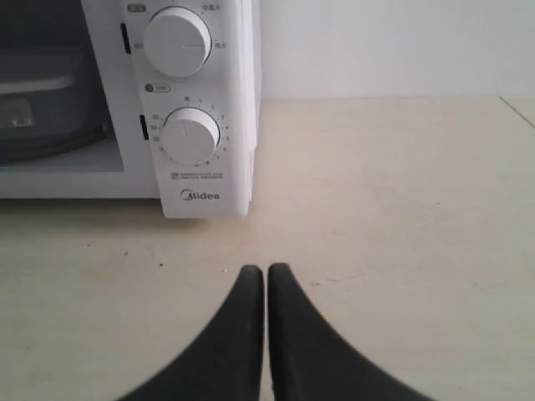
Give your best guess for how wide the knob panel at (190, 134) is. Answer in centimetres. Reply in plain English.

The span of the knob panel at (190, 134) from edge to edge is 4.4 centimetres.

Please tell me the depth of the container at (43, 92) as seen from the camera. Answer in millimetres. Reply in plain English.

The container at (43, 92) appears at a camera distance of 417 millimetres.

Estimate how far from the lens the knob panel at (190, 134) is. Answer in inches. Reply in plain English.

The distance from the camera to the knob panel at (190, 134) is 12.9 inches.

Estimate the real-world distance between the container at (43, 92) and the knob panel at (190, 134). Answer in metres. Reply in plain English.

The distance separating the container at (43, 92) and the knob panel at (190, 134) is roughly 0.194 metres.

